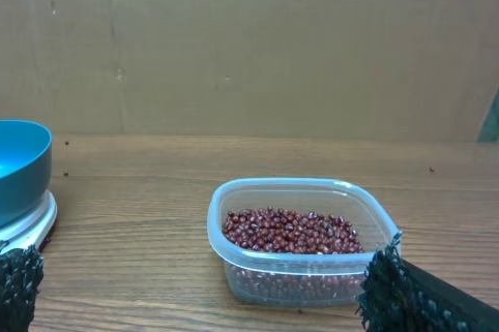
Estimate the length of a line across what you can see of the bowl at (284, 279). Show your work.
Actual size ≈ 12.2 cm
Edges: (302, 178), (302, 305)
Apparent size = 305 − 178 = 127 px
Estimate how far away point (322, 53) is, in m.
0.561
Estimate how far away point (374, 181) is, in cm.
48.5
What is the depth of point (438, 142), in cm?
61.0
